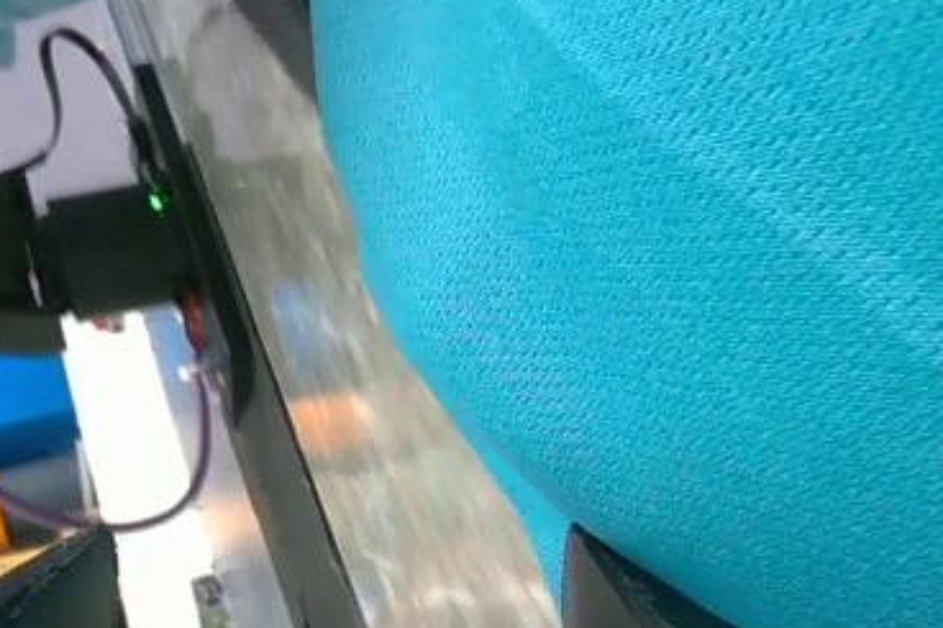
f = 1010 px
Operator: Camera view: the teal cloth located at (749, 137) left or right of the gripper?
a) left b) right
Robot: b
